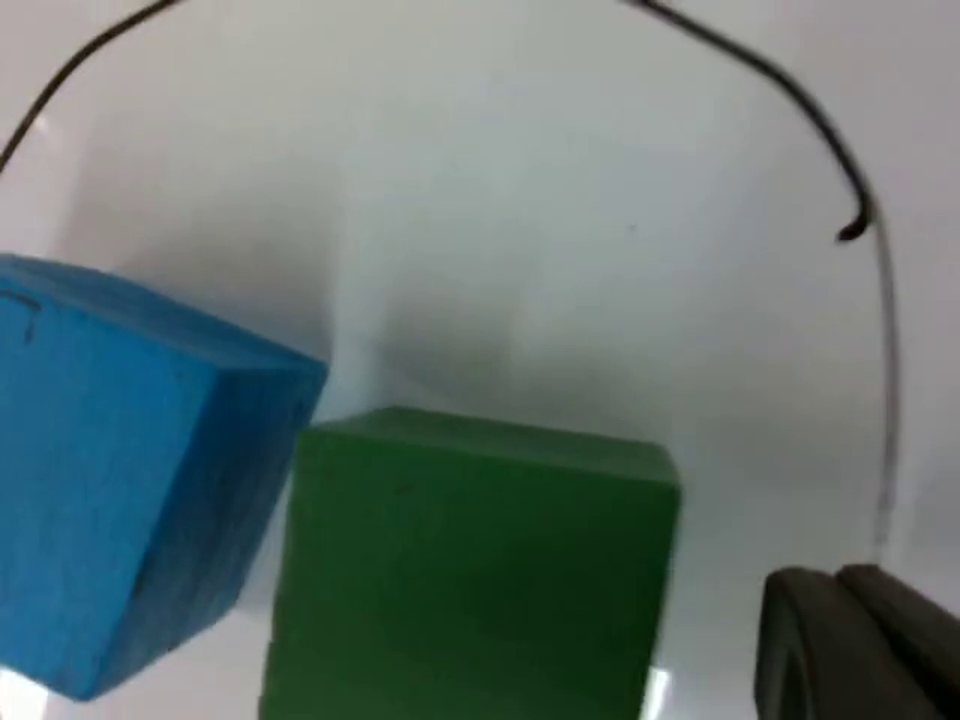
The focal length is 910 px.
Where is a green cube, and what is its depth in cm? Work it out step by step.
Pixel: (477, 563)
Opposite edges: (285, 556), (659, 611)
Span in the image = sqrt((659 - 285)^2 + (611 - 556)^2) = 378 px
Actual span: about 4.8 cm
Distance = focal length * actual span / span in the image = 910 * 4.8 / 378 = 11.6 cm
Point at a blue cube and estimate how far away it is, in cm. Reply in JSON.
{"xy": [155, 419], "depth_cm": 12.3}
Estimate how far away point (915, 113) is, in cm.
15.5
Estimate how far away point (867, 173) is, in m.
0.16
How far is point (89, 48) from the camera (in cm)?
17.6
